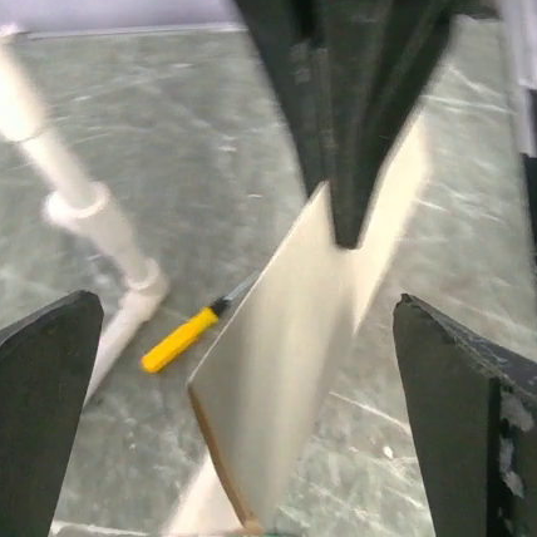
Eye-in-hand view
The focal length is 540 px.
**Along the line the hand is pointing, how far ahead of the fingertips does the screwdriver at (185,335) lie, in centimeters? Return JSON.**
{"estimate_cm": 17}

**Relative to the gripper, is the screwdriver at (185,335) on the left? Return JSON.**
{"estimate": true}

